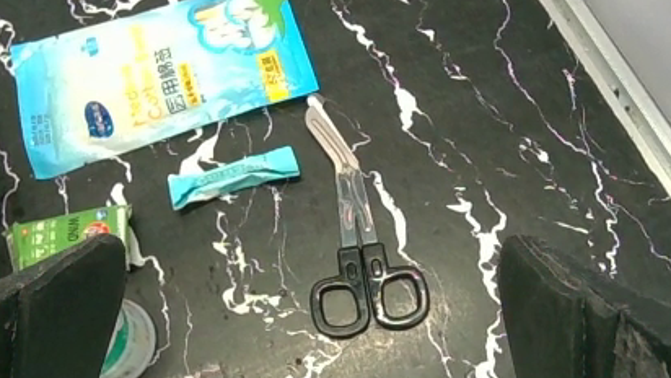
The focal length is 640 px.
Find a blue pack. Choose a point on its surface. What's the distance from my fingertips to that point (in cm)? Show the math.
Where the fingertips would meet: at (309, 246), depth ~ 14.9 cm
Blue pack: at (113, 87), depth ~ 38.4 cm
Forward = object depth - fingertip depth = 38.4 - 14.9 = 23.5 cm
Right of the fingertips ~ -13.1 cm
Down from the fingertips ~ -6.9 cm
Total distance = sqrt(forward**2 + right**2 + down**2) = sqrt(23.5**2 + (-13.1)**2 + (-6.9)**2) = 27.8 cm
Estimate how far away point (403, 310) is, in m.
0.34
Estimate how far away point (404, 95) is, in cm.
38.8
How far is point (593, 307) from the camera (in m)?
0.10
